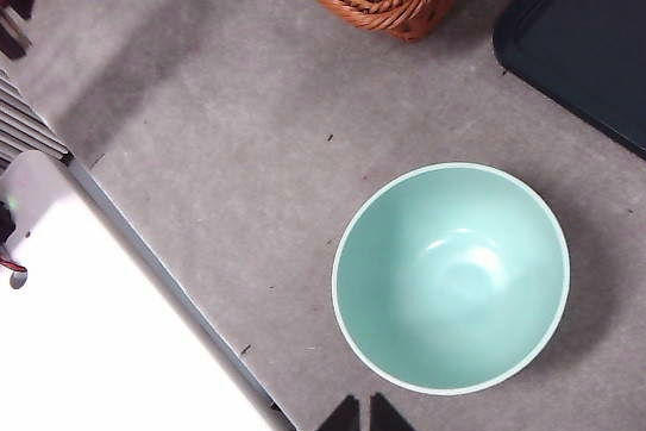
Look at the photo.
How wide is the teal bowl at (451, 278), for grasping purposes?
11.8 centimetres.
If I'm looking through this camera, how far away is the teal bowl at (451, 278)?
32.1 centimetres.
